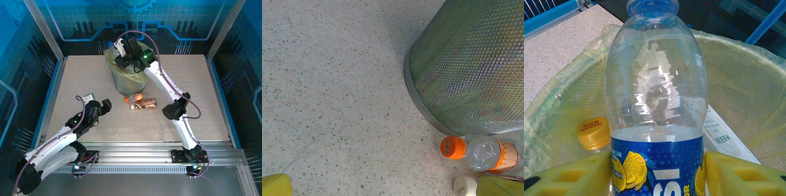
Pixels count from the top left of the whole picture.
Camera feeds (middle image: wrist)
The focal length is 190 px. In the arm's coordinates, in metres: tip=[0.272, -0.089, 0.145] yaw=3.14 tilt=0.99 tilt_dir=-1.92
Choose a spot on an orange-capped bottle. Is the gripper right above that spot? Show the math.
Orange-capped bottle: at (483, 154)
Going straight down, the gripper lands at: (326, 194)
Error right in the picture ≈ 0.197 m
Error up in the picture ≈ 0.055 m
Picture right, in the arm's axes = (cos(yaw), sin(yaw)) = (cos(3.14), sin(3.14)) = (-1.000, 0.002)
Picture up, in the arm's axes = (-sin(yaw), cos(yaw)) = (-0.002, -1.000)
Move = error right × picture right + error up × picture up = 0.197 × (-1.000, 0.002) + 0.055 × (-0.002, -1.000) = (-0.197, -0.055) m
New position = tip + move = (0.272, -0.089) + (-0.197, -0.055) = (0.075, -0.144) m
Distance to move = √((-0.197)² + (-0.055)²) = 0.205 m
Lined up (within 0.02 m)? 0.205 ≥ 0.02, so no
